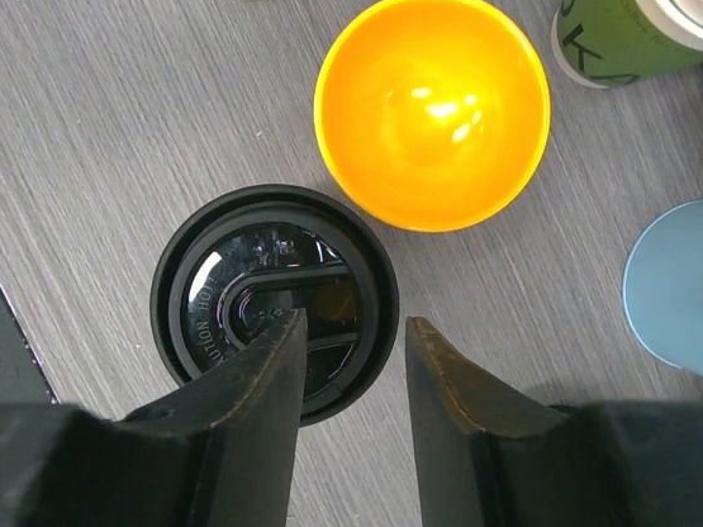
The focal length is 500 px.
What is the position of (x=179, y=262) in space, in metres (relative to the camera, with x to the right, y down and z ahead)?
(-0.056, 0.000, 0.161)

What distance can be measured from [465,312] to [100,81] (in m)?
0.250

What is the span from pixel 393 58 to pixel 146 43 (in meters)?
0.142

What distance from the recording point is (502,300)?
297 millimetres

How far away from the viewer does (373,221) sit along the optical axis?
29.2 centimetres

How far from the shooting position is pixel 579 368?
0.987 ft

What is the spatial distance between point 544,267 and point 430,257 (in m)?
0.070

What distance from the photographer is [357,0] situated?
282mm

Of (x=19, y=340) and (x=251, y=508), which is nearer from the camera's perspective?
(x=251, y=508)

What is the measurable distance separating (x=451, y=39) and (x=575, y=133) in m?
0.101

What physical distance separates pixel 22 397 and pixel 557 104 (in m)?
0.362

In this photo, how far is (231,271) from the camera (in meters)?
0.159

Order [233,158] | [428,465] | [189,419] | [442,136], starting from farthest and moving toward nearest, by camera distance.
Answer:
[233,158] → [442,136] → [428,465] → [189,419]

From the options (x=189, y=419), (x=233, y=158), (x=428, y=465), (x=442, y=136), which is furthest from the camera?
(x=233, y=158)

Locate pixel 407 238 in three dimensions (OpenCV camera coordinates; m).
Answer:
(0.033, -0.014, 0.293)

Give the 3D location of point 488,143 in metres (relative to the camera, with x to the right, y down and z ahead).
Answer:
(0.071, -0.062, 0.257)

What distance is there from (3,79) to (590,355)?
38.0 centimetres

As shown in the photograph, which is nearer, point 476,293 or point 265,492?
point 265,492

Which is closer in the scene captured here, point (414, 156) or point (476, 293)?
point (414, 156)

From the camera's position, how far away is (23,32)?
0.281 meters

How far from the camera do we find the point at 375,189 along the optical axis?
0.809 ft

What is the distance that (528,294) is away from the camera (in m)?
0.297

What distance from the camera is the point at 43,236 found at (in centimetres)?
29.0
